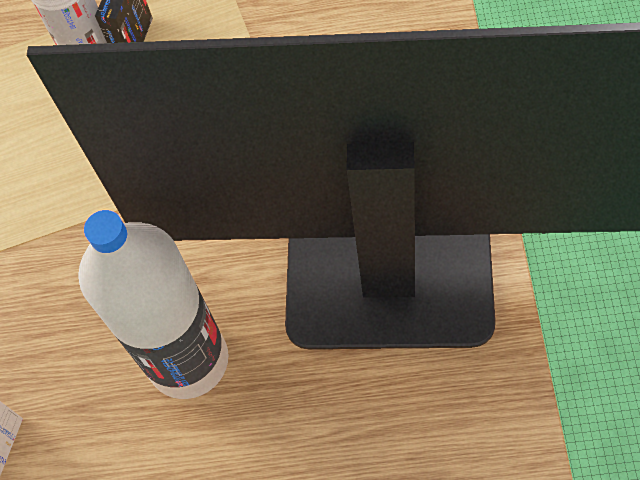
Would the bottle located at (152, 305) be more than 50 centimetres from the camera in this shot?
Options: No | Yes
Yes
depth of the spot at pixel (186, 198)
Options: 51 centimetres | 90 centimetres
90 centimetres
Is the monitor located at (377, 114) more than 99 centimetres from where the picture was taken?
Options: Yes | No
No
Guess how far the box located at (124, 20) is from the lens.
Options: 202 centimetres | 353 centimetres | 115 centimetres
115 centimetres
Work out how far the spot at pixel (286, 235) is from the camera's viewpoint.
Options: 97 centimetres | 166 centimetres | 56 centimetres | 33 centimetres
97 centimetres
Camera-to-spot at pixel (634, 326) range?
Options: 100 centimetres | 175 centimetres
175 centimetres
Depth check: which is nearer the camera, the spot at pixel (238, 56) or the spot at pixel (335, 336)?
Options: the spot at pixel (335, 336) | the spot at pixel (238, 56)
the spot at pixel (238, 56)
Give an estimate of the distance between the bottle located at (152, 305) and the spot at pixel (634, 326).
Options: 75 centimetres | 118 centimetres
118 centimetres
